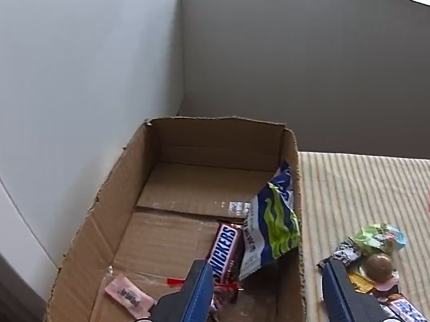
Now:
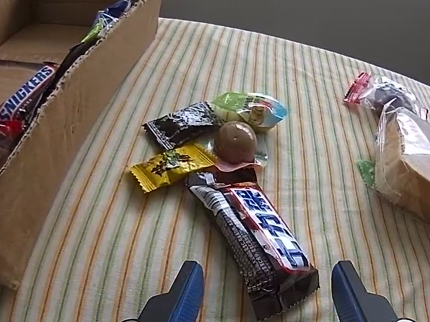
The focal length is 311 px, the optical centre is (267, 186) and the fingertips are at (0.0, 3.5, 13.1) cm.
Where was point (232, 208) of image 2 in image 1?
[396, 315]
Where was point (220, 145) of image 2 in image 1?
[371, 271]
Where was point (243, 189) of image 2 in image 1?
[397, 300]
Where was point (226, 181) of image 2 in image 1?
[384, 296]
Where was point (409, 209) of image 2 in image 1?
out of view
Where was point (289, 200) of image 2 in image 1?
[416, 297]
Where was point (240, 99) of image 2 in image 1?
[371, 232]
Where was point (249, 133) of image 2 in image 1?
[388, 260]
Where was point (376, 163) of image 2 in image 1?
out of view
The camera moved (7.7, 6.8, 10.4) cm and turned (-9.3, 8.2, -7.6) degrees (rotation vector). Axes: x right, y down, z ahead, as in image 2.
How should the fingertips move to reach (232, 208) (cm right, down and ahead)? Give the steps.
Match in image 1: (396, 315)
Lens distortion: too large to triangulate
Depth by eye ≈ 14.8 cm
Right of the camera = (x - centre x) · depth / focal length = (232 - 267) · 14.8 / 311 = -1.7 cm
Down from the camera = (y - centre y) · depth / focal length = (208 - 186) · 14.8 / 311 = 1.0 cm
From the fingertips = (right, down, depth) - fingertips = (-1.7, 1.0, 14.8) - (0.0, 3.5, 13.1) = (-1.7, -2.5, 1.7) cm
Between the fingers? no
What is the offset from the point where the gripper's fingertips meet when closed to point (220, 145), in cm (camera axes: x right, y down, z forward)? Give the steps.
Match in image 1: (371, 271)
Lens distortion: too large to triangulate
Depth by eye ≈ 18.3 cm
Right of the camera = (x - centre x) · depth / focal length = (220 - 267) · 18.3 / 311 = -2.8 cm
Down from the camera = (y - centre y) · depth / focal length = (145 - 186) · 18.3 / 311 = -2.4 cm
From the fingertips = (right, down, depth) - fingertips = (-2.8, -2.4, 18.3) - (0.0, 3.5, 13.1) = (-2.8, -5.9, 5.2) cm
Between the fingers? no
